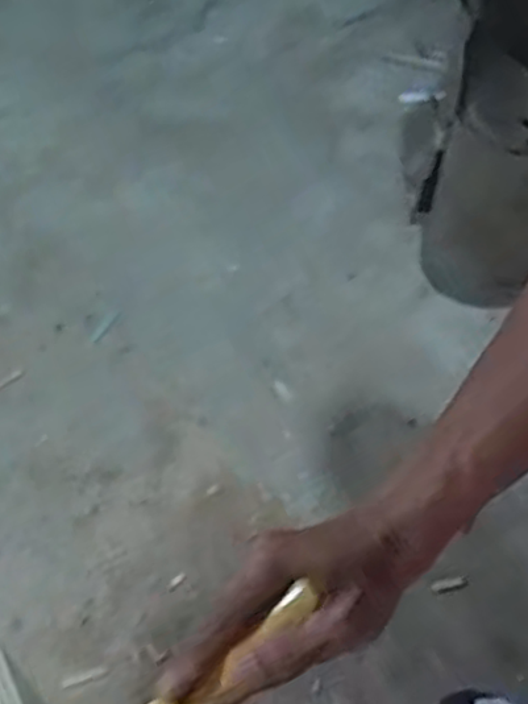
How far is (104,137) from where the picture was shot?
81.33 inches

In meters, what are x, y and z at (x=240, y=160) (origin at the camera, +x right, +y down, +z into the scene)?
(-0.061, -0.499, 1.970)

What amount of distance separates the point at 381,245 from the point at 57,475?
0.887 m

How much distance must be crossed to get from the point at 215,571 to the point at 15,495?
394mm

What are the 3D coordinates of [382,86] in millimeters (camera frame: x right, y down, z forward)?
(344, -768, 2194)

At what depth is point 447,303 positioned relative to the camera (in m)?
1.697

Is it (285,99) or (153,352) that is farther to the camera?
(285,99)

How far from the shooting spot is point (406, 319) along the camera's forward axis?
1672 millimetres

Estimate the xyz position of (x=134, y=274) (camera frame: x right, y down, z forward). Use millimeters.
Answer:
(-295, -177, 1742)

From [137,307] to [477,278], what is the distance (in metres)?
0.729

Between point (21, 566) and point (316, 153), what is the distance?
1.215 meters

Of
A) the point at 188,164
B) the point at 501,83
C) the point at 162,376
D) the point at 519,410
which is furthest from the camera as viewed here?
the point at 188,164

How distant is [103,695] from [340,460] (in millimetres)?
556

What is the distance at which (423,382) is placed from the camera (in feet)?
5.166

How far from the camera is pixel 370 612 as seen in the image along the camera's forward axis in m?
0.424

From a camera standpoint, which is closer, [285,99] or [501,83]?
[501,83]

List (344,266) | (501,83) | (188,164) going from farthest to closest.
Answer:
1. (188,164)
2. (344,266)
3. (501,83)

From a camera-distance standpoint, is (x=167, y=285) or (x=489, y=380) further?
(x=167, y=285)

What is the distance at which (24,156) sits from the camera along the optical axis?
2014 millimetres

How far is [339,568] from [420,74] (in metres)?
2.034

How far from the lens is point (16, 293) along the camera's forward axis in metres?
1.687

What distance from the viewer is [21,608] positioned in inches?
51.66

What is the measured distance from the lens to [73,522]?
4.630 feet
